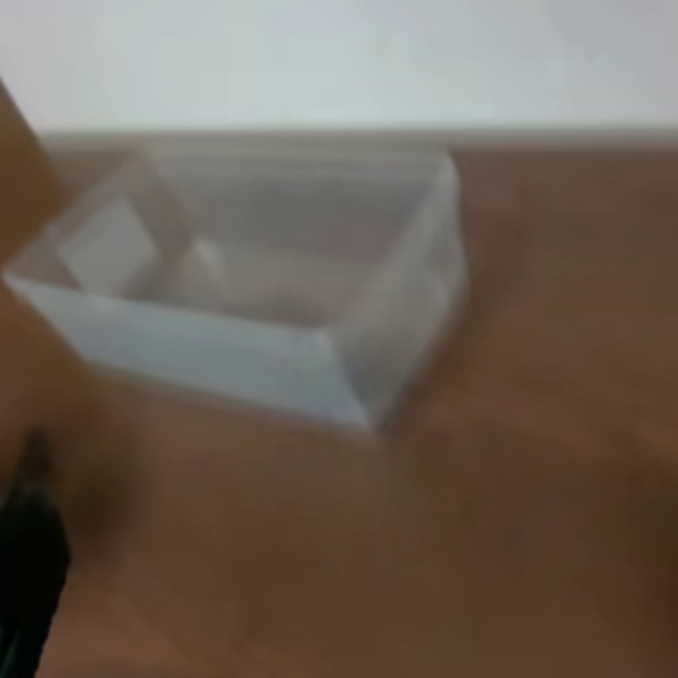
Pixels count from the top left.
What's the end-to-end length of the container at (250, 278)? around 33.1 cm
